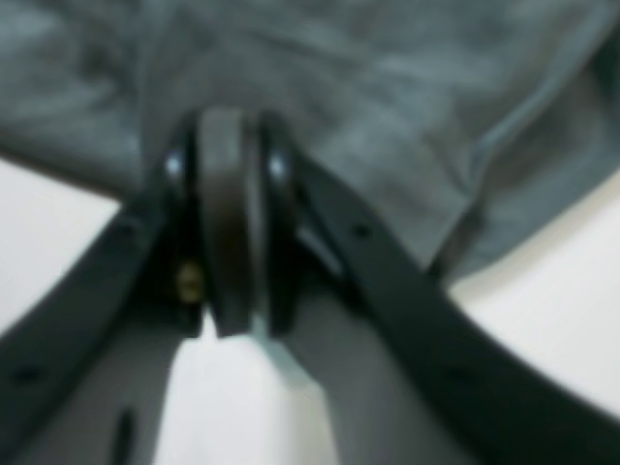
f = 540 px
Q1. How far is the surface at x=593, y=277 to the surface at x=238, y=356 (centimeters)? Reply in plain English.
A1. Looks like 10.1 cm.

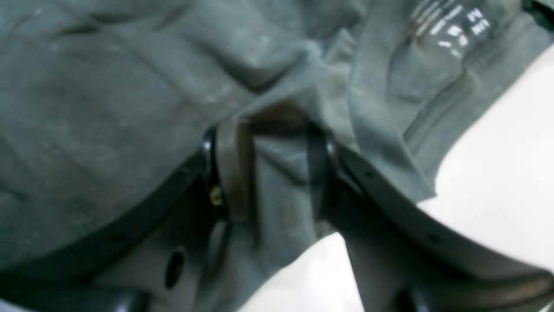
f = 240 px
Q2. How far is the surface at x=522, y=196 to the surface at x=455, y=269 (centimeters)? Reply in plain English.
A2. Looks like 13.8 cm.

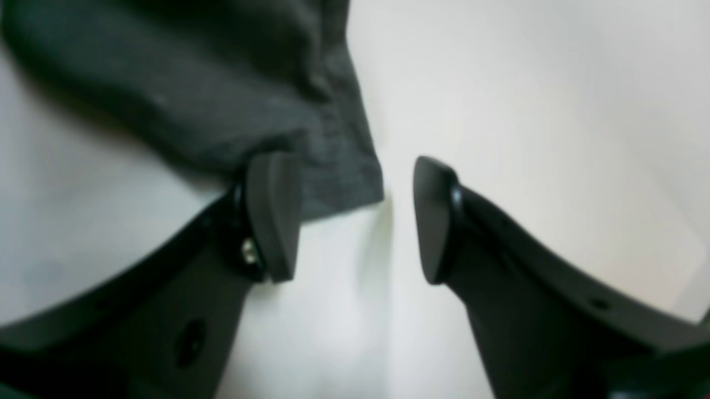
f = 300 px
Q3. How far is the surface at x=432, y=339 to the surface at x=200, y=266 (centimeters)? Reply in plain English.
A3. Looks like 13.7 cm.

